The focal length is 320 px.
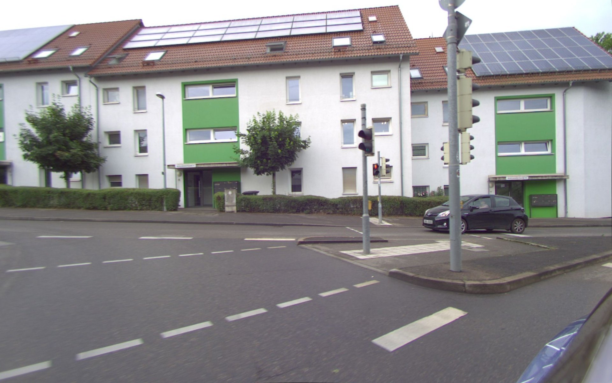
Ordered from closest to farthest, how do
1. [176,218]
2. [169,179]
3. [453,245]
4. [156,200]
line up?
[453,245] < [176,218] < [156,200] < [169,179]

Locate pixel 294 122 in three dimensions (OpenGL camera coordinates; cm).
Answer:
(-44, 352, -1779)

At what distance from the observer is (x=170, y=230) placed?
35.2 feet

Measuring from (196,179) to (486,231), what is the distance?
18024 mm

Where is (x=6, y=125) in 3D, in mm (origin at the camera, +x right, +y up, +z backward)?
(-19929, 4036, -21375)

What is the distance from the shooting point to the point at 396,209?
1781 cm

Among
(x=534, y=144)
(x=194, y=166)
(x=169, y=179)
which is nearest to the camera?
(x=194, y=166)

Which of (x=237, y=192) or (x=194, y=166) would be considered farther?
(x=194, y=166)

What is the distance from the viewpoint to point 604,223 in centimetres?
1644

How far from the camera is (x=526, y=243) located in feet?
28.5

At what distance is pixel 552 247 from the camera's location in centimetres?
791

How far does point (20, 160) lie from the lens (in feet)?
69.7

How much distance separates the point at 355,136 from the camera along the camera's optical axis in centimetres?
1906

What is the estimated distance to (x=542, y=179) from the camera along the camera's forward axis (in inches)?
805

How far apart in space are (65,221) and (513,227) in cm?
1835

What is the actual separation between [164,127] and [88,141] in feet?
14.1

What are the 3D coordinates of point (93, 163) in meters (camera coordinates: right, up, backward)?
(-12.32, 1.40, -18.74)

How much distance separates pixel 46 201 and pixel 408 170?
2015 cm

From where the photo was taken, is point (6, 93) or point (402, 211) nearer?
point (402, 211)

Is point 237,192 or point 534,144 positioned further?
point 534,144

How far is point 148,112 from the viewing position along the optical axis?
20.3m

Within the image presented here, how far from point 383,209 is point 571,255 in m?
11.9

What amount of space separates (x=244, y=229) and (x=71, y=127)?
44.3 ft
